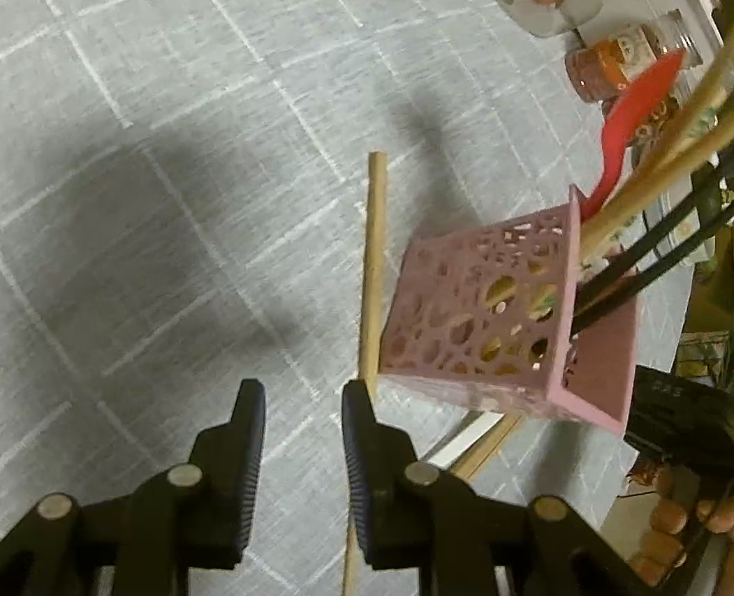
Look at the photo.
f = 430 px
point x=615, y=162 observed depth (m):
0.118
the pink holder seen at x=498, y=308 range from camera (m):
0.159
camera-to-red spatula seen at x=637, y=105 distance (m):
0.099
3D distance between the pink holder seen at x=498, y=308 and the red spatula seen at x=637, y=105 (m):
0.090
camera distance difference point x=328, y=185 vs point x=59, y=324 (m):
0.068
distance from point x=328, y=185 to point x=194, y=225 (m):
0.066
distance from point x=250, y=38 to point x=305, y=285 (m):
0.123
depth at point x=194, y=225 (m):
0.157
